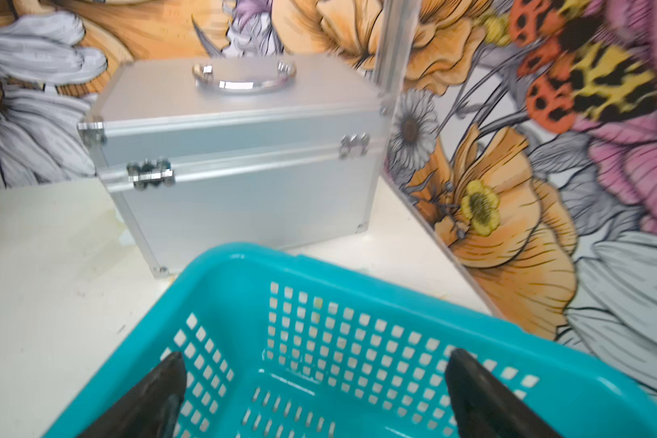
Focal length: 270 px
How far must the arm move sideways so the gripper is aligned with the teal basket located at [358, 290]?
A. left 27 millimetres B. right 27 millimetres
B
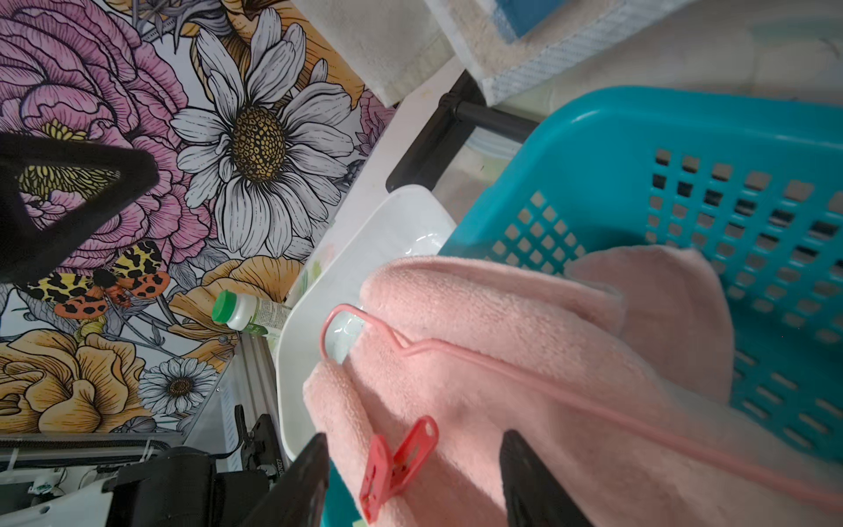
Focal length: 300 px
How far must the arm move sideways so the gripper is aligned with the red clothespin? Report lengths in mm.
Left 9 millimetres
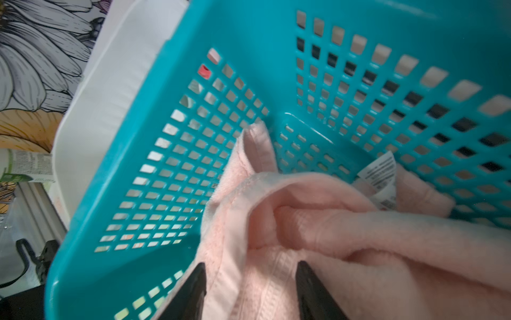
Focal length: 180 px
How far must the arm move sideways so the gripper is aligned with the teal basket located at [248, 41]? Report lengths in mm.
Left 3 millimetres
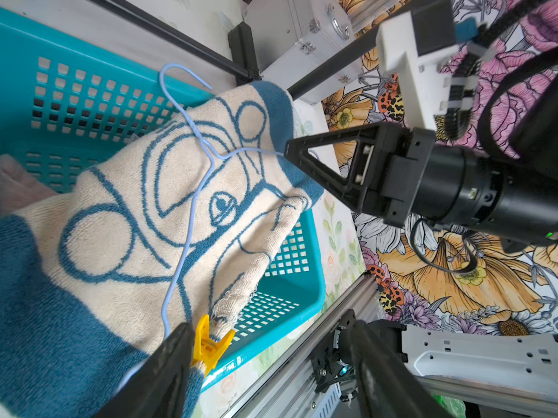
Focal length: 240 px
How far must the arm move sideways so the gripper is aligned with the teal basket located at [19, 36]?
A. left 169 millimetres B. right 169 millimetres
A
